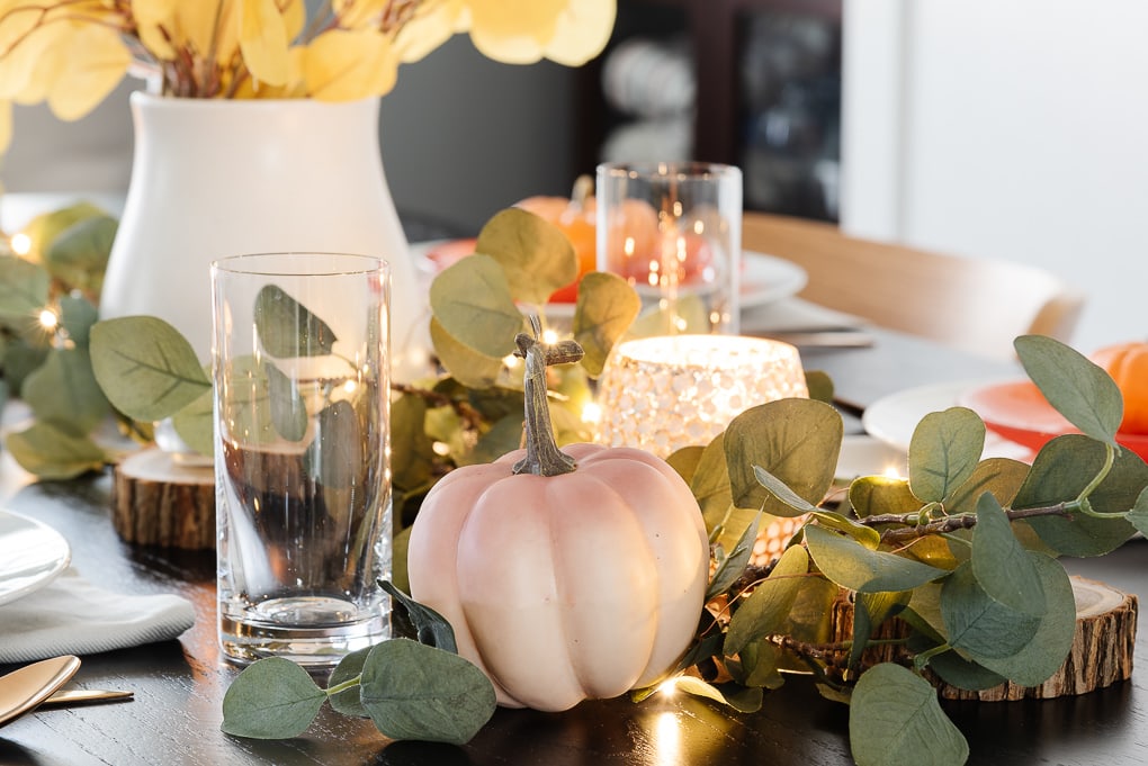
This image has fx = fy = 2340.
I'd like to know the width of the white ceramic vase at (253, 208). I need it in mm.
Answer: 133
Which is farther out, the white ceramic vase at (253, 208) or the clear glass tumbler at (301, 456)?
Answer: white ceramic vase
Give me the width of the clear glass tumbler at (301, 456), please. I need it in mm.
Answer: 64
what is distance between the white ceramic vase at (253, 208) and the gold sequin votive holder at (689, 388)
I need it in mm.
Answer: 286
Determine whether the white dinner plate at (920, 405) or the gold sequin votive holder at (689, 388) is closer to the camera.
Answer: gold sequin votive holder
